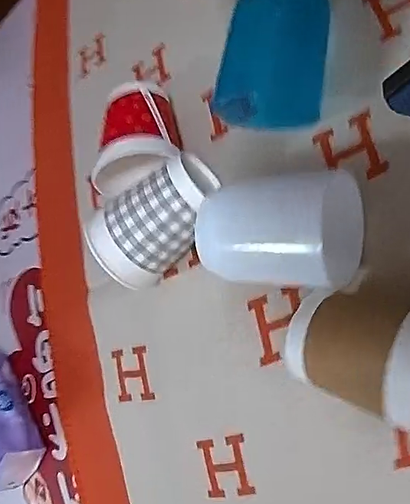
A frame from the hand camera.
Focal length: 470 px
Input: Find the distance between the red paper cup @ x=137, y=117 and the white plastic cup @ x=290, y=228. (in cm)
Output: roughly 16.3 cm
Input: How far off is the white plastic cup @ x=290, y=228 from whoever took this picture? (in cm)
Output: roughly 24.5 cm
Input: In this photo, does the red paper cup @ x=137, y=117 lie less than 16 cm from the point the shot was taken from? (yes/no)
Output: no
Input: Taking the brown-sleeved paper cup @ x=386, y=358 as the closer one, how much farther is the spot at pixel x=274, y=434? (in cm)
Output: roughly 10.2 cm
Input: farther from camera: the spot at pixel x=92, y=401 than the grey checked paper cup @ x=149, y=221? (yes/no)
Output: yes
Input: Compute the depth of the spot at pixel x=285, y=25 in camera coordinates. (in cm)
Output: roughly 27.3 cm
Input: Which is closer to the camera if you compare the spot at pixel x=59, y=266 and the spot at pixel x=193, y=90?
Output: the spot at pixel x=193, y=90
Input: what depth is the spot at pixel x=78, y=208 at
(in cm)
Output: roughly 46.3 cm
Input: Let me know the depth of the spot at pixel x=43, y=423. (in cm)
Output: roughly 47.7 cm
